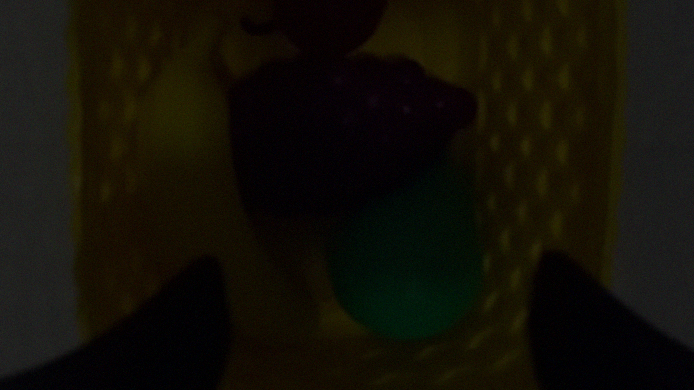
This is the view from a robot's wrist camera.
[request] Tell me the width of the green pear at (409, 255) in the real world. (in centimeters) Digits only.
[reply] 6.3
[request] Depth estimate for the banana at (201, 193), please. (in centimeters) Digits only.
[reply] 21.1
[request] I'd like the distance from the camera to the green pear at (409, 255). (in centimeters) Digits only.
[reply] 23.4
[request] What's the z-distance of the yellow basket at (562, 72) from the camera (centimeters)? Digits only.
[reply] 23.6
